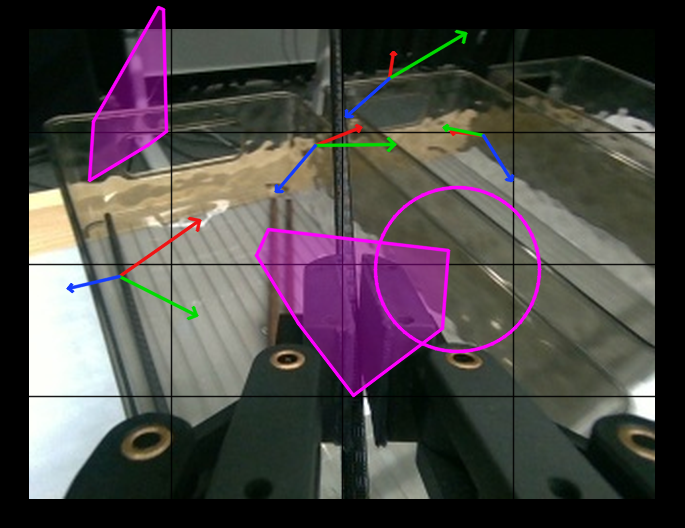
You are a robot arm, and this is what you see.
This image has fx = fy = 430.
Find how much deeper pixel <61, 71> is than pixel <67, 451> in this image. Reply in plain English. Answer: It's 91.7 centimetres deeper.
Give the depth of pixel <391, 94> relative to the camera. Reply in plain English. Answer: That's 35.4 centimetres.
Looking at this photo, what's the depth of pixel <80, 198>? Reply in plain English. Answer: Close to 25.4 centimetres.
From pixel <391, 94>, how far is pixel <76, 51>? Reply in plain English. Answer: ~109.4 centimetres
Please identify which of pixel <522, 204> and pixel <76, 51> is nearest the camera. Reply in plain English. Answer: It looks like pixel <522, 204> is nearer.
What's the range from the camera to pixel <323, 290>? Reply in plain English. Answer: Depth: 9.1 centimetres.
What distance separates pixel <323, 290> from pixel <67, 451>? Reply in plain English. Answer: It comes to 16.2 centimetres.
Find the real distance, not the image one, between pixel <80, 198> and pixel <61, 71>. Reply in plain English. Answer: It comes to 113.8 centimetres.
